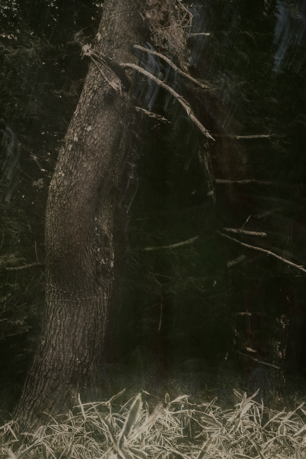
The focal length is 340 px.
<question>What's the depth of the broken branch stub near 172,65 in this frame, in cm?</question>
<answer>189.1 centimeters</answer>
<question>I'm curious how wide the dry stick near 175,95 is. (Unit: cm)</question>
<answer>2.5 centimeters</answer>
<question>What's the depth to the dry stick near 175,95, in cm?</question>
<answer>185.4 centimeters</answer>
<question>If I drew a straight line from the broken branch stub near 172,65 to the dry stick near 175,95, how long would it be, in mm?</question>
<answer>186 millimeters</answer>
